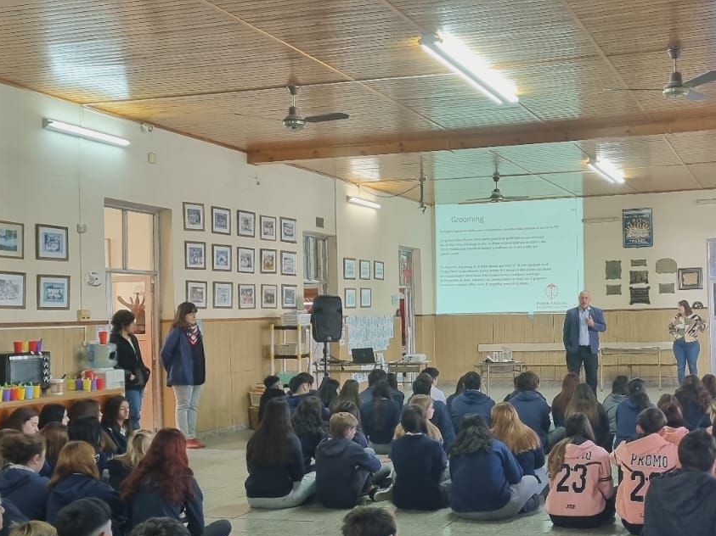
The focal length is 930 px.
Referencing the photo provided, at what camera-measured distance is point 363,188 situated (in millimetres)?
15626

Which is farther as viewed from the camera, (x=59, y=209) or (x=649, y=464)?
(x=59, y=209)

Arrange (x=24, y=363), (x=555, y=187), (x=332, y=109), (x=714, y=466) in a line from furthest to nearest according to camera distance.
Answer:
(x=555, y=187) > (x=332, y=109) > (x=24, y=363) > (x=714, y=466)

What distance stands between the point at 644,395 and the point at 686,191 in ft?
35.0

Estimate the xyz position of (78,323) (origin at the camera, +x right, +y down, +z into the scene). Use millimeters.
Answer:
(-2743, 564, 9597)

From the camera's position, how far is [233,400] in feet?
39.0

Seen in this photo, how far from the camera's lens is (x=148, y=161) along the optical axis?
1075cm

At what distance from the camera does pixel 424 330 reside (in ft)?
59.4

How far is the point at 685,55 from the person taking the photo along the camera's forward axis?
8.01 metres

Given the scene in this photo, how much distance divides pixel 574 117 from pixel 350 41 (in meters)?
3.84

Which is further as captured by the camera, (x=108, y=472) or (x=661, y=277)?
(x=661, y=277)

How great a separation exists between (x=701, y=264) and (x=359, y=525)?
49.4 feet

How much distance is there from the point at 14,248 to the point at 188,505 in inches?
186

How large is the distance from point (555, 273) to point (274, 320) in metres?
5.23

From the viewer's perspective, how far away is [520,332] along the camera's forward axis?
17.9 metres

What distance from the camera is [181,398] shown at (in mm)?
10457

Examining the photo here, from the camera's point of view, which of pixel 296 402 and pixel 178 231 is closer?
pixel 296 402

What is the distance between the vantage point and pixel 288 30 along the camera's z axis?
753 cm

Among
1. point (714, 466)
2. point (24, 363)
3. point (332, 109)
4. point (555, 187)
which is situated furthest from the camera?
point (555, 187)

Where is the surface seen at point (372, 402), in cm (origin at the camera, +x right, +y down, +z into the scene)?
(14, 125, 856)

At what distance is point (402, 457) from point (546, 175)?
8.91m

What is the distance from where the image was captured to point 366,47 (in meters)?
7.94

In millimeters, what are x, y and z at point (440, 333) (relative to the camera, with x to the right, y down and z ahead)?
(1642, 1310, 18347)
